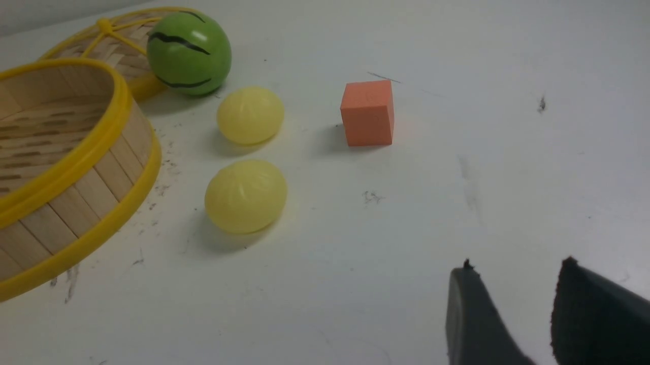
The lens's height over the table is 0.22 m.
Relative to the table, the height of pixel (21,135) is 0.03 m.
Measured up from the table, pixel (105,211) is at 0.02 m.
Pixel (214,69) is 0.03 m above the table.
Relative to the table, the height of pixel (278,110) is 0.02 m.
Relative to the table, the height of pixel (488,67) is 0.00 m.
